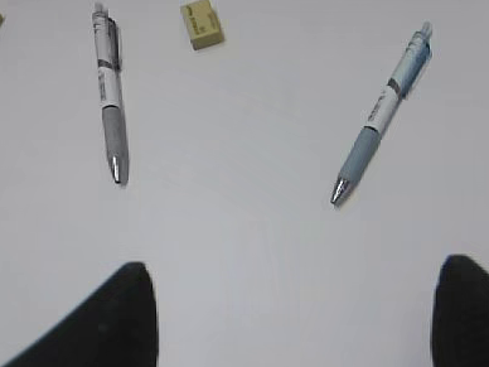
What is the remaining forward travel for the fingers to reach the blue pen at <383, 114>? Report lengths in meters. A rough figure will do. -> About 0.27 meters.
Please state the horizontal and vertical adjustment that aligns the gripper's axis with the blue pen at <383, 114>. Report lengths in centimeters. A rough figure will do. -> Right by 6 centimeters, down by 5 centimeters.
